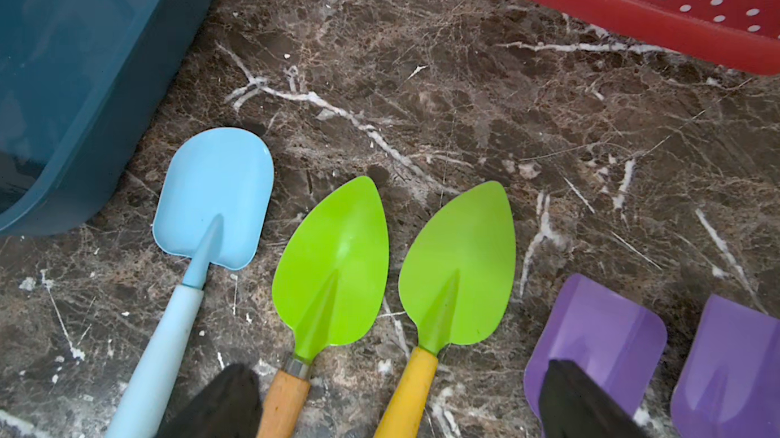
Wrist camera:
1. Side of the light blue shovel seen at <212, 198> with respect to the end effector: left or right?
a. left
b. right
a
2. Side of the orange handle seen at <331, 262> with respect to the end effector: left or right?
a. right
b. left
b
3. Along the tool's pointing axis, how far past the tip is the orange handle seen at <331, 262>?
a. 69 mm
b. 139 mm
b
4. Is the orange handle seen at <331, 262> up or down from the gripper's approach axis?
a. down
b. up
a
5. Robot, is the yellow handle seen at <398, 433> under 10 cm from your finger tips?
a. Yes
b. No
b
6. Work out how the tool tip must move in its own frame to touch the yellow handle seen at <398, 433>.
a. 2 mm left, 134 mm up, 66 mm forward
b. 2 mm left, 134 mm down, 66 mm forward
b
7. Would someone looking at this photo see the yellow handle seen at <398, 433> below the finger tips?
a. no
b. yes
b
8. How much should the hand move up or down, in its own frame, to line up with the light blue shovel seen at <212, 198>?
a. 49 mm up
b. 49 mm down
b
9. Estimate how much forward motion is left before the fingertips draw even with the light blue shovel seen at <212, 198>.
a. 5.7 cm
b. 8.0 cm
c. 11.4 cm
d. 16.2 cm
d
